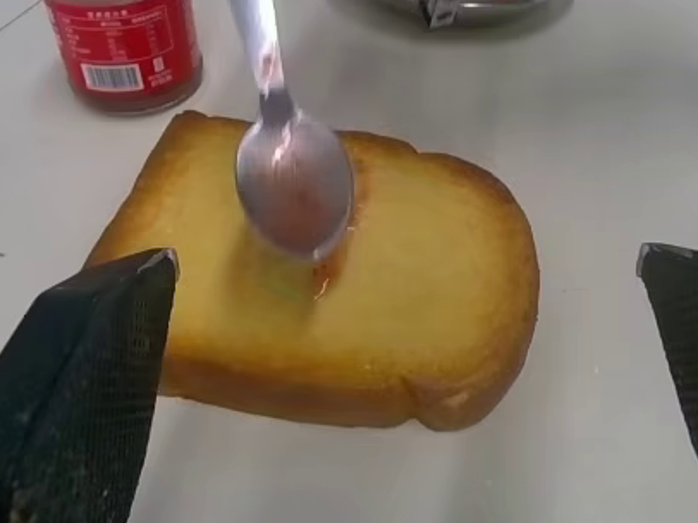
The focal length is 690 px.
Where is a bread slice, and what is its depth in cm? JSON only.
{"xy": [410, 326], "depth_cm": 19.2}
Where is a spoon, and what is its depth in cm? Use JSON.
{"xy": [294, 179], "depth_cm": 15.9}
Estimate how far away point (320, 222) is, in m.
0.162
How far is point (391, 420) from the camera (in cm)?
18.7
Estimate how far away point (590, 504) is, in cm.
17.5
